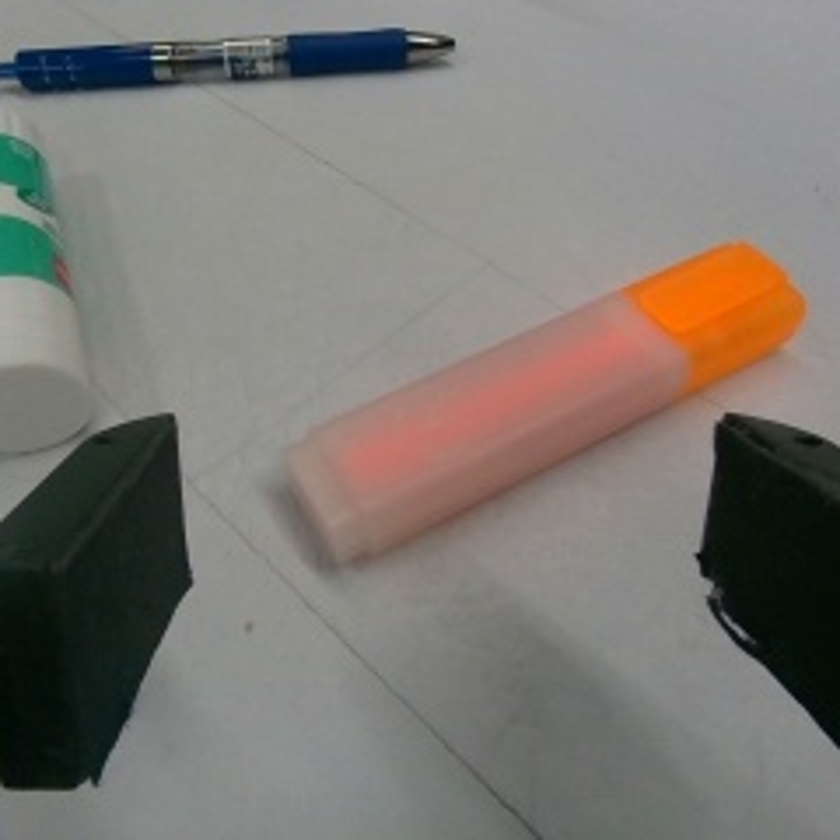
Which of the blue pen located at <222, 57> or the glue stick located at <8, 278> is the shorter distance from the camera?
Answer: the glue stick
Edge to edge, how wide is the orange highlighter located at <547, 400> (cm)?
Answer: approx. 2.6cm
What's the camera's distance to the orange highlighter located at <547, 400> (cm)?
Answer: approx. 14.7cm
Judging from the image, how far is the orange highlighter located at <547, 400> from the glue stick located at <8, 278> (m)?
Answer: approx. 0.110m
